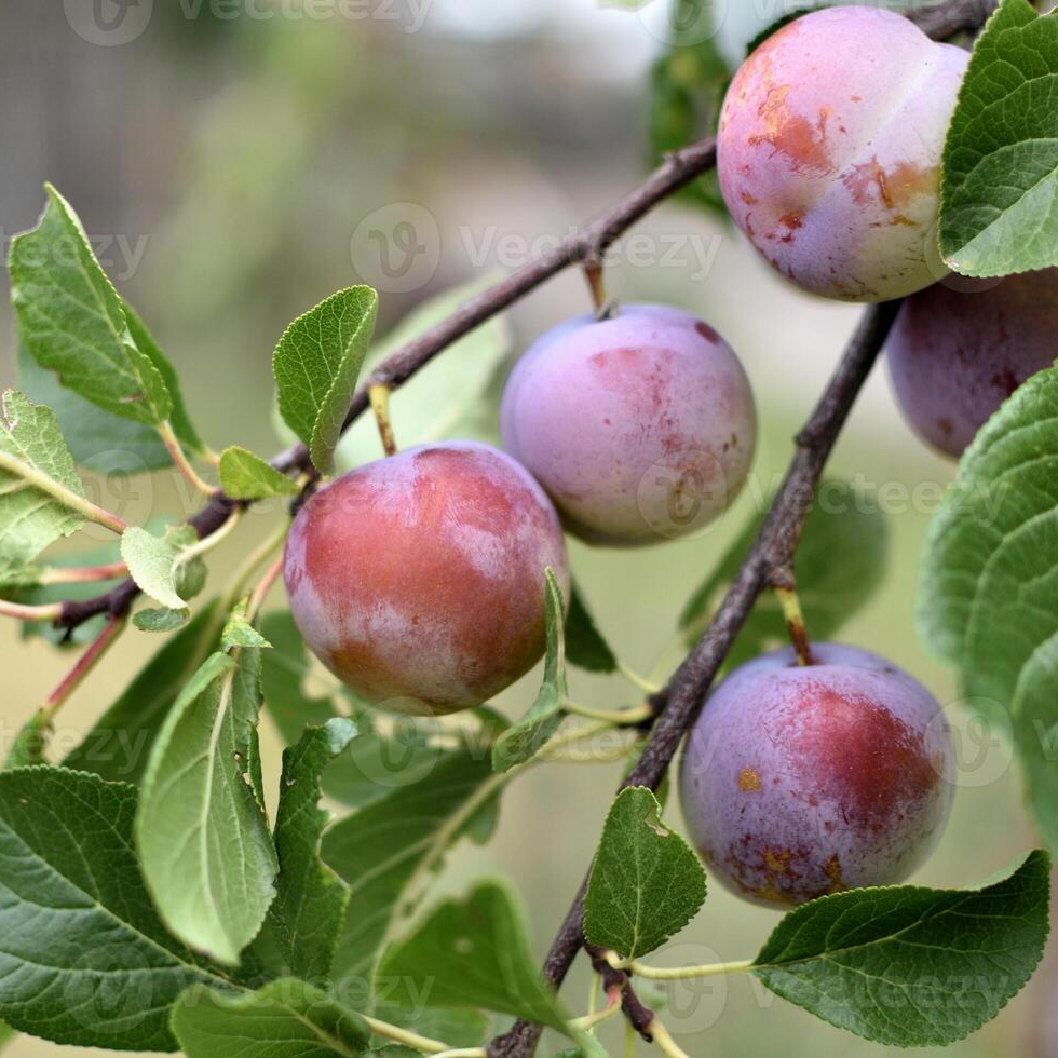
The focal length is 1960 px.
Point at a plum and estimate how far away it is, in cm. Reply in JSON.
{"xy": [841, 152], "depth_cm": 31.6}
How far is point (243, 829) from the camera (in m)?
0.304
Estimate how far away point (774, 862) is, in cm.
32.9
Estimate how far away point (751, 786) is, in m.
0.329
